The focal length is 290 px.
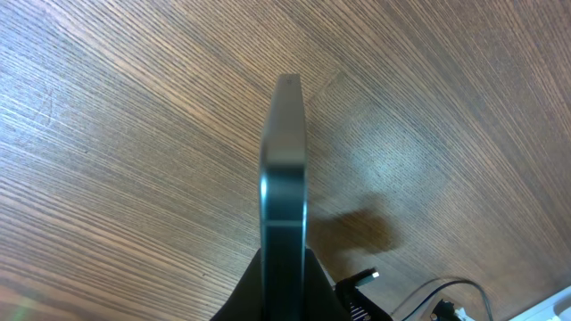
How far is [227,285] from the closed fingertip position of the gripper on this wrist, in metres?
0.253

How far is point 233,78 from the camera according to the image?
207 mm

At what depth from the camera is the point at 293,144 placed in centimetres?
5.9

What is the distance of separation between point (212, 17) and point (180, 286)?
26.6 centimetres

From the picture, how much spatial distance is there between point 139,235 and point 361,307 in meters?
0.237

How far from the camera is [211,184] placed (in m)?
0.248

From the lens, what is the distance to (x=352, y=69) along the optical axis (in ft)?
0.714

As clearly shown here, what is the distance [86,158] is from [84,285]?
0.150 m

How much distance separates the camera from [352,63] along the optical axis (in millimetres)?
215

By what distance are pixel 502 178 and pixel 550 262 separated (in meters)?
0.216

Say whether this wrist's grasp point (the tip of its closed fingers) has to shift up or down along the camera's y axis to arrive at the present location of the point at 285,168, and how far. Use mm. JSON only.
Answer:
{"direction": "up", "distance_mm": 32}

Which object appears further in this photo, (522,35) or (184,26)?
(522,35)

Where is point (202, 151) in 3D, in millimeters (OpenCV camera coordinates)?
(-66, -8, 231)

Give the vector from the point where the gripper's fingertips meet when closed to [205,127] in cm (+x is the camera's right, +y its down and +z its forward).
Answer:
(-6.1, -6.0, 12.6)

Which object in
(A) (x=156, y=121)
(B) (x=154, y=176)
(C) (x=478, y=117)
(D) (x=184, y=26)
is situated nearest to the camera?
(D) (x=184, y=26)

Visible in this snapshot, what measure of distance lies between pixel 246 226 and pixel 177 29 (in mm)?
177

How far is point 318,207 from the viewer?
281mm

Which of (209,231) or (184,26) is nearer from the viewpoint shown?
(184,26)

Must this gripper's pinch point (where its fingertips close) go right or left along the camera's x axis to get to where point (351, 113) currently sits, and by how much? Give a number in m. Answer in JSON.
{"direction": "right", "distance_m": 0.054}

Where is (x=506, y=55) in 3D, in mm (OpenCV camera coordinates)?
(178, -86, 232)

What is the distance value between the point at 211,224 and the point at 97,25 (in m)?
0.177

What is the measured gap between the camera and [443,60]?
22.5 cm

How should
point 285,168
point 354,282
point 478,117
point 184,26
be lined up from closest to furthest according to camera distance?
point 285,168 < point 184,26 < point 478,117 < point 354,282

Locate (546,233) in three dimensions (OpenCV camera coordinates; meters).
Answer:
(0.333, 0.092, 0.366)

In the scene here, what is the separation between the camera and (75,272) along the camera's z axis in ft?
0.898

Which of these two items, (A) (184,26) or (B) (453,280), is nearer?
(A) (184,26)

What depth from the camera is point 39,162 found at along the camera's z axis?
215 mm
